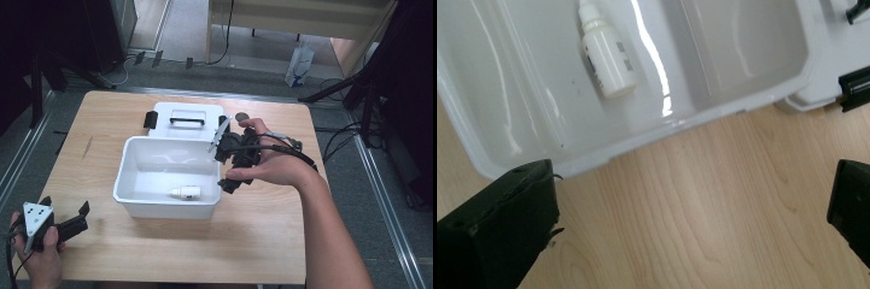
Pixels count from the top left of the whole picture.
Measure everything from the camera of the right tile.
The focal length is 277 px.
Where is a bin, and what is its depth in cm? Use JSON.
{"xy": [706, 120], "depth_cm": 13.3}
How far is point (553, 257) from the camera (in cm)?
24.2
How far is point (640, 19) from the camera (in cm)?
25.3
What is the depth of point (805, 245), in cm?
29.3
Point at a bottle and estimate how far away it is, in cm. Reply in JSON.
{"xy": [605, 54], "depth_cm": 24.4}
